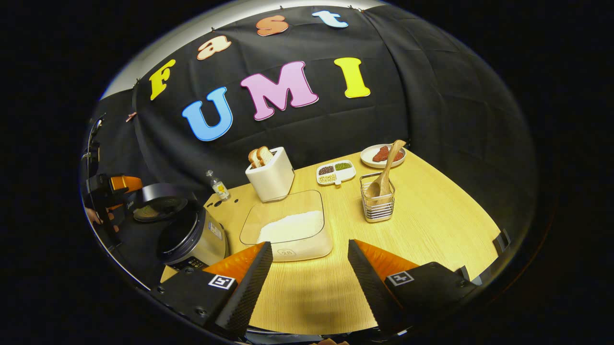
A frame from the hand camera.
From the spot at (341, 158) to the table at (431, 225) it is 557 mm.
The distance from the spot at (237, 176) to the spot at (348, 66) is 996 mm.
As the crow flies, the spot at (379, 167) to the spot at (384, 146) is 182 mm.
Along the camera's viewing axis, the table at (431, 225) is 262 mm out.
